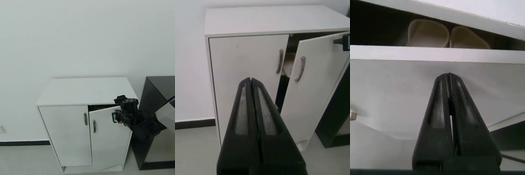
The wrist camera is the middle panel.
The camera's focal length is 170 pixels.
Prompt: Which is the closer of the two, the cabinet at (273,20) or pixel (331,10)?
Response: cabinet at (273,20)

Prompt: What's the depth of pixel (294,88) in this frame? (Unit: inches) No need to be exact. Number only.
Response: 24

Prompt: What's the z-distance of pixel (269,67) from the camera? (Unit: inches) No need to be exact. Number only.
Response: 21

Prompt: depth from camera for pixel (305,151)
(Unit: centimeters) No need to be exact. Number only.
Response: 99

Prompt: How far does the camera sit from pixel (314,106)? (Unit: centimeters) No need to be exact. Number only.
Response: 72

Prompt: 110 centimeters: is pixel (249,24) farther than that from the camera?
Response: Nope.

